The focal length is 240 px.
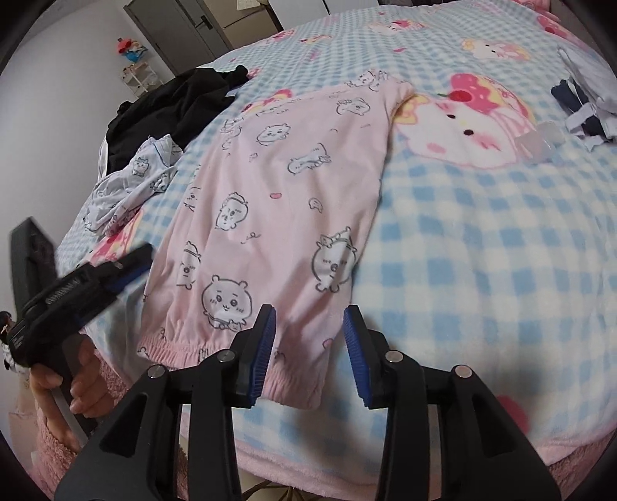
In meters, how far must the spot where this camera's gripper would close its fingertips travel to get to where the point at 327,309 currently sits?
0.011

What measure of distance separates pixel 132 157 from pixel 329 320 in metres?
0.487

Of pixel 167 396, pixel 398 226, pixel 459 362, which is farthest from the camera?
pixel 398 226

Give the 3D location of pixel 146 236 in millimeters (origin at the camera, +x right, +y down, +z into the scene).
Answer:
(-212, -19, 261)

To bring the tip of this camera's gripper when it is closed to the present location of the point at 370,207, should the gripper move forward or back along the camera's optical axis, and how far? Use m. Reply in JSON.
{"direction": "forward", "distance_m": 0.027}

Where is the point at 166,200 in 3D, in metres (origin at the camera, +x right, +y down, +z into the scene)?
(-0.196, -0.071, 0.285)

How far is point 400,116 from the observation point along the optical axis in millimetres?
201

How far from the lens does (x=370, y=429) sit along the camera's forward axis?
0.097 m

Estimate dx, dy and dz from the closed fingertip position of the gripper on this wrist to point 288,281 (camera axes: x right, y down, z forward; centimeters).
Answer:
(-1.2, -1.9, 0.9)

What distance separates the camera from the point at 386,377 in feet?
0.230

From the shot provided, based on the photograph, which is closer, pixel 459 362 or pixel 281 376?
pixel 459 362

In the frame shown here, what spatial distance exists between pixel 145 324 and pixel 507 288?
0.867ft

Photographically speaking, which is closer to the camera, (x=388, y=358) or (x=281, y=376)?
(x=388, y=358)

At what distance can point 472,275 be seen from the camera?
10.7 centimetres

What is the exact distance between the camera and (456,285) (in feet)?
0.359

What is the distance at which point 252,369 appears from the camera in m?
0.074

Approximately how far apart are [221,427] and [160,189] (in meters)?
0.366

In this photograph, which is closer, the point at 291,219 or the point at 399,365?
the point at 399,365

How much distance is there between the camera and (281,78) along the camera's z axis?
41.2 cm

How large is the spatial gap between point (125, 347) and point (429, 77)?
514 millimetres

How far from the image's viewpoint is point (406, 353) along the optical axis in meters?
0.107

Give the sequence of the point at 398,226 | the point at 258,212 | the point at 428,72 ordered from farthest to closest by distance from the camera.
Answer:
1. the point at 428,72
2. the point at 258,212
3. the point at 398,226

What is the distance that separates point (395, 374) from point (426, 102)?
27.0cm

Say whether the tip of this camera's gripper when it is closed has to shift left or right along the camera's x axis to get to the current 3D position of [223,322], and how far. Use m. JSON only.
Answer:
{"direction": "left", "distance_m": 0.058}

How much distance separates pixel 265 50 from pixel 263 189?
2.964 feet

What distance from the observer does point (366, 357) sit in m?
0.078

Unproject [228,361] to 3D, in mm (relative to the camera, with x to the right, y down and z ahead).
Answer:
(-28, 39, 74)
